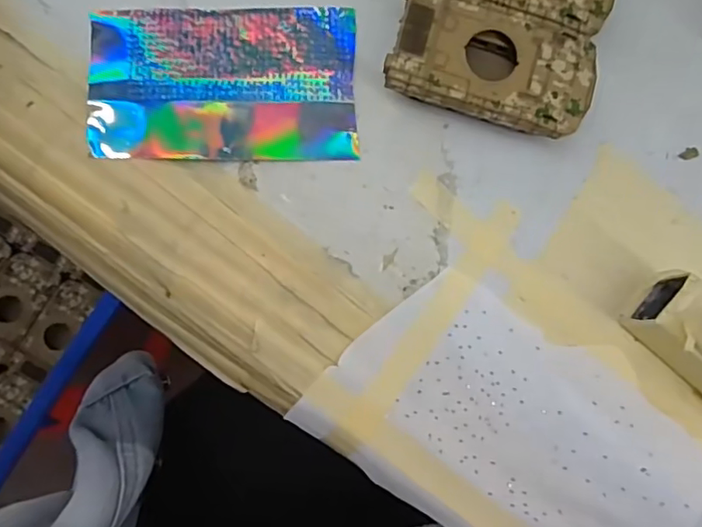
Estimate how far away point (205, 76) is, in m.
0.266
